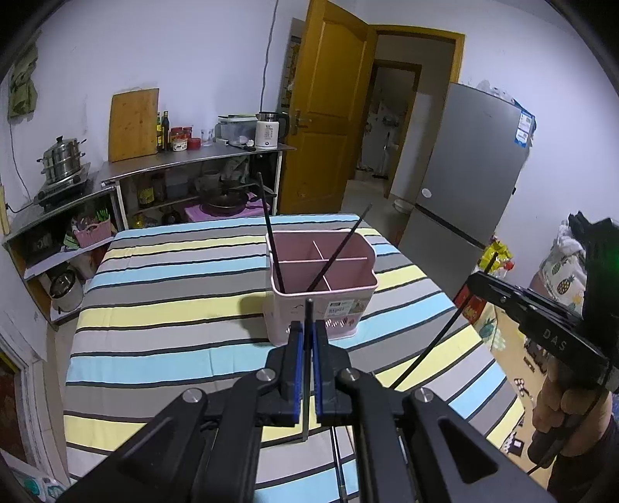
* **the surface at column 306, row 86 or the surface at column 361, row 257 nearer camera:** surface at column 361, row 257
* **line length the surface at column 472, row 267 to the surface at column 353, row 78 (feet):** 5
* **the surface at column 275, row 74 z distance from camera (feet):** 5
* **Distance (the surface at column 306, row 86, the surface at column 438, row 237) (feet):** 4
